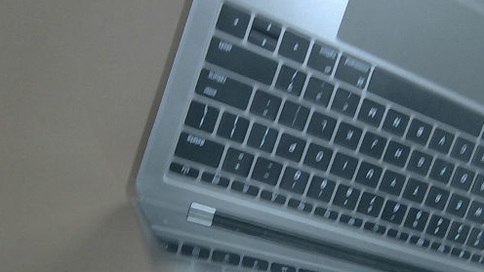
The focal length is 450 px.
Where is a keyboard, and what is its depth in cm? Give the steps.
Pixel: (301, 127)
Opposite edges: (343, 225), (395, 74)
Size in pixels = sqrt((395 - 343)^2 + (225 - 74)^2) = 160 px
True size: about 10.8 cm
Distance from the camera = focal length * true size / size in pixels = 450 * 10.8 / 160 = 30.4 cm
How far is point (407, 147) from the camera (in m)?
0.315
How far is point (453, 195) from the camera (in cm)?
33.5
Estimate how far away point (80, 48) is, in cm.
24.8
